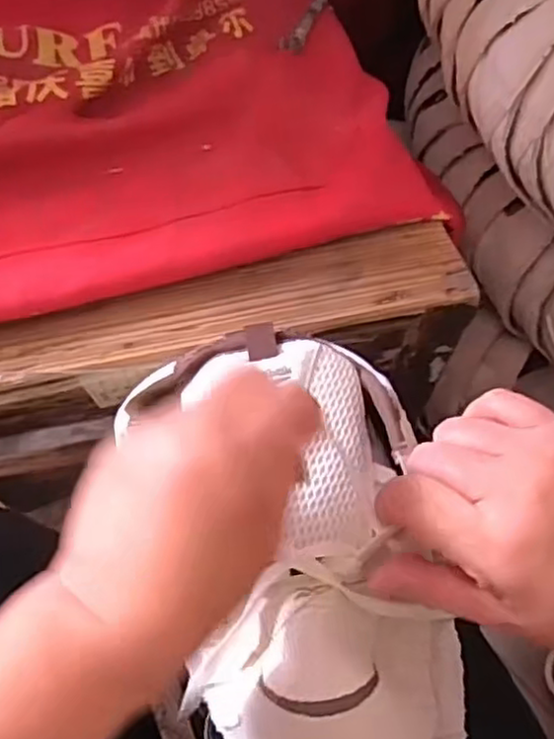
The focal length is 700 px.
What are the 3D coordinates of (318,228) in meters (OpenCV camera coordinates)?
(0.025, -0.086, 0.426)

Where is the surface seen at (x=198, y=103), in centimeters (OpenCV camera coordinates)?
(-5.3, -18.2, 47.7)

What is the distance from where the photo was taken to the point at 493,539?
0.870 ft

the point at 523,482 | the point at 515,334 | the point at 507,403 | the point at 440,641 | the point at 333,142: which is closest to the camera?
the point at 523,482

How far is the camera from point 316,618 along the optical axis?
12.24 inches

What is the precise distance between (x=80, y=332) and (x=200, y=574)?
0.201 metres

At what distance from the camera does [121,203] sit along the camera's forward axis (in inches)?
16.93

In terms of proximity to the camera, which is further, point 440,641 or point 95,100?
point 95,100

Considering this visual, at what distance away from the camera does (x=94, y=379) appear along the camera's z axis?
39.6cm

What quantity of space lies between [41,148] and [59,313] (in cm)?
12.0

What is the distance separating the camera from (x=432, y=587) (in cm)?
30.4

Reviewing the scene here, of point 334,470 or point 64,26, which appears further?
point 64,26

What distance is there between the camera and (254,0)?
54.0 centimetres

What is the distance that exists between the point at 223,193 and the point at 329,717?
11.71 inches

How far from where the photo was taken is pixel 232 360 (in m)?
0.361

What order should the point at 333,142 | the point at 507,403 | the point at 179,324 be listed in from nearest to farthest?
the point at 507,403 < the point at 179,324 < the point at 333,142

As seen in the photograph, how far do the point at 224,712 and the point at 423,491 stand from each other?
0.473ft

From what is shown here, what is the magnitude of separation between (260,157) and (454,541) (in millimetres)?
279

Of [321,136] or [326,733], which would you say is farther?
[321,136]

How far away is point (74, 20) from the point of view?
1.728 feet

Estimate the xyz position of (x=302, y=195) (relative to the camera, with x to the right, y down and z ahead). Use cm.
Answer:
(1.6, -10.8, 43.3)

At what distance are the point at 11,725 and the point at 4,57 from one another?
1.443 ft

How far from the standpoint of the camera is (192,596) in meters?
0.242
